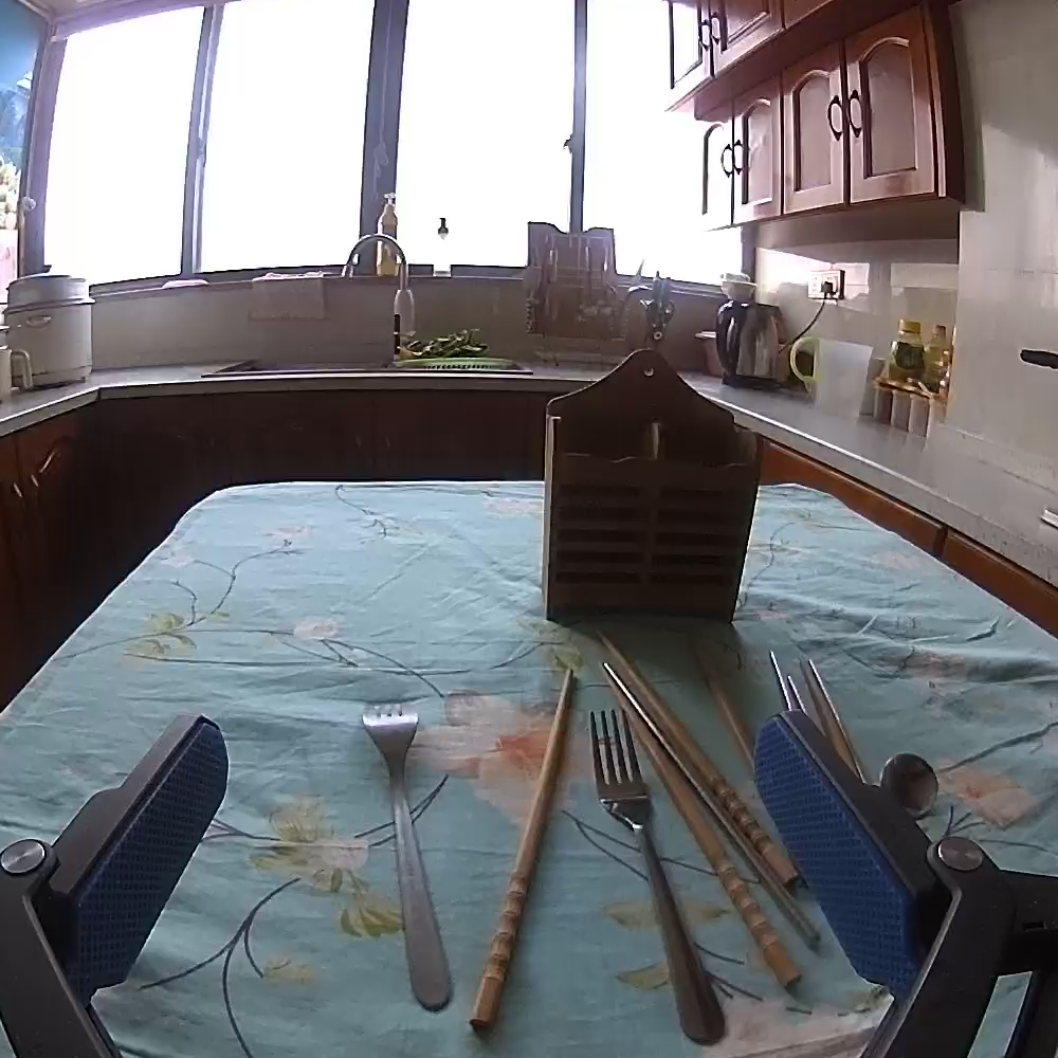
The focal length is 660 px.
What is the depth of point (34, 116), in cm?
168.4
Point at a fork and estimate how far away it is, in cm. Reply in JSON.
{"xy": [620, 784], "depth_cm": 31.4}
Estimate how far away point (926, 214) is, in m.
1.061
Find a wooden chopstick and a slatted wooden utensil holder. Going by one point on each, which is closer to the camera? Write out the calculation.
Wooden chopstick: pixel (714, 779), depth ≈ 31.1 cm
Slatted wooden utensil holder: pixel (650, 469), depth ≈ 45.4 cm
Compare the depths: 31.1 < 45.4
Answer: wooden chopstick
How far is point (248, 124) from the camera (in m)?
1.858
